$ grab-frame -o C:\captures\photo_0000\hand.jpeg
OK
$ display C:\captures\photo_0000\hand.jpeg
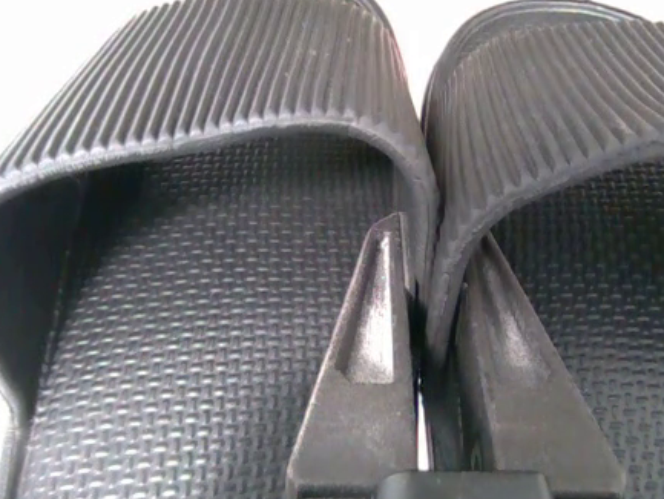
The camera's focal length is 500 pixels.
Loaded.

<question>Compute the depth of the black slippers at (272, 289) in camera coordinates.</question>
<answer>Roughly 0.137 m.</answer>
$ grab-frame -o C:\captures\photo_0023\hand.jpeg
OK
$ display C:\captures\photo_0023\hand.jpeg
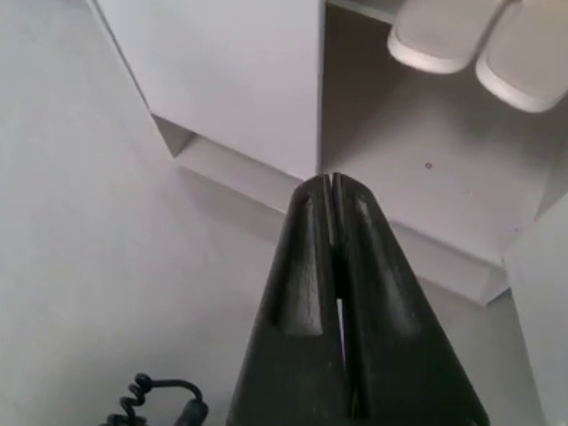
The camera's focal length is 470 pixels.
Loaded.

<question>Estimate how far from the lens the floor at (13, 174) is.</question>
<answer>Roughly 0.900 m.</answer>
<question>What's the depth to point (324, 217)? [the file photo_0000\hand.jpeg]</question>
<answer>Roughly 0.146 m.</answer>
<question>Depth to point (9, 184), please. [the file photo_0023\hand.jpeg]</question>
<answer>Roughly 0.895 m.</answer>
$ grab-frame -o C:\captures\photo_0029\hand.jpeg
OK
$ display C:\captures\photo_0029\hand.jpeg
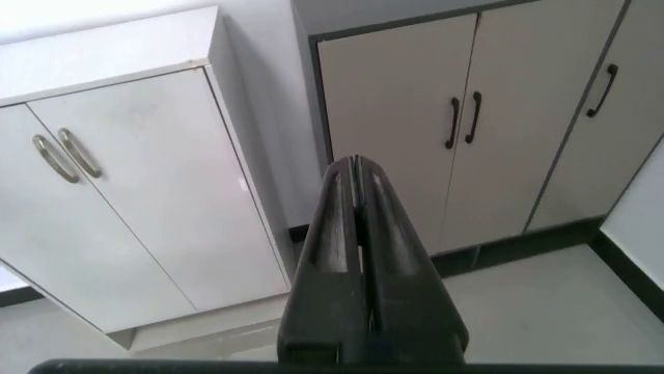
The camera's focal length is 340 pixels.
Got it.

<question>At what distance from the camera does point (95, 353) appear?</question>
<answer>Roughly 1.048 m.</answer>
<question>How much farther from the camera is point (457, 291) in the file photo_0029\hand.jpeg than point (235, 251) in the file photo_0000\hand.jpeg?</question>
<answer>1.012 m.</answer>
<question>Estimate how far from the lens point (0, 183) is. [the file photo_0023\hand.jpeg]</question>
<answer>Roughly 0.901 m.</answer>
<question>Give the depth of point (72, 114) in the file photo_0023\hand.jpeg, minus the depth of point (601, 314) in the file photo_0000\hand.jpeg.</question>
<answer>0.815 m.</answer>
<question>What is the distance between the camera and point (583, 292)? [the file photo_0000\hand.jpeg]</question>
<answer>Roughly 0.133 m.</answer>
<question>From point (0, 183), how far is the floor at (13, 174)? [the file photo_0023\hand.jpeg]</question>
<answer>Roughly 0.030 m.</answer>
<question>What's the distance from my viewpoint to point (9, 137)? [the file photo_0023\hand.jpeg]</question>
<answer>Roughly 0.939 m.</answer>
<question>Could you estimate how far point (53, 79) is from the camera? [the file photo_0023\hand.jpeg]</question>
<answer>Roughly 0.988 m.</answer>
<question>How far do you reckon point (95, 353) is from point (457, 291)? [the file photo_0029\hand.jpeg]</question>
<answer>Roughly 1.182 m.</answer>
